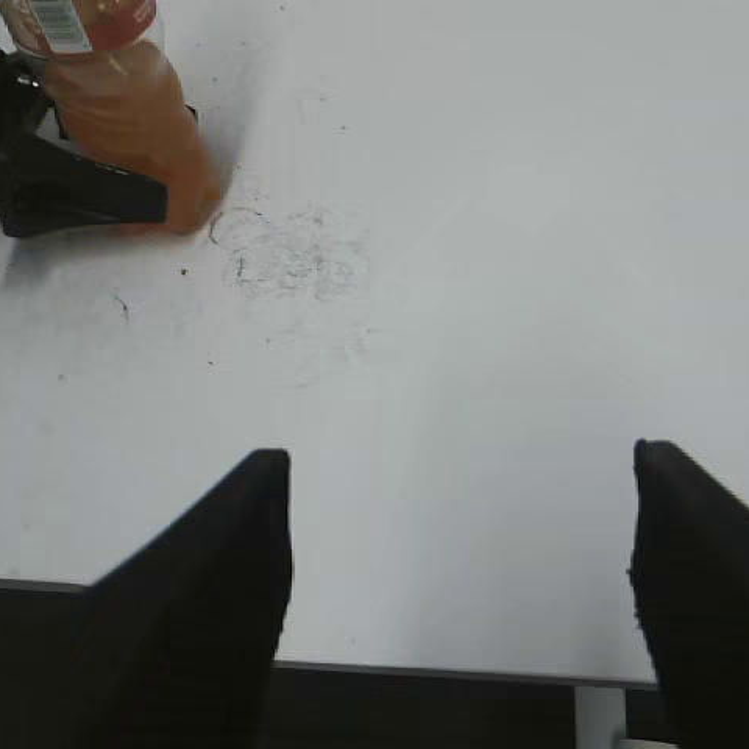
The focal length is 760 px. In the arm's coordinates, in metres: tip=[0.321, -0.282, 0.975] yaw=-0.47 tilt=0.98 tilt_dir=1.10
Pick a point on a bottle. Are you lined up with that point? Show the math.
Bottle: pixel (111, 81)
Where the gripper would land if lowered straight down: (458, 695)
Error right in the image: about -0.143 m
Error up in the image: about 0.224 m
Image right, in the arm's axes = (cos(yaw), sin(yaw)) = (cos(-0.47), sin(-0.47)) = (0.892, -0.453)
Image up, in the arm's axes = (-sin(yaw), cos(yaw)) = (0.453, 0.892)
Move = error right * image right + error up * image up = -0.143 * (0.892, -0.453) + 0.224 * (0.453, 0.892) = (-0.026, 0.265) m
Goal = tip + move = (0.321, -0.282) + (-0.026, 0.265) = (0.295, -0.017) m
Length of the move = sqrt((-0.026)^2 + 0.265^2) = 0.266 m
Lined up (within 0.02 m)? 0.266 >= 0.02, so no
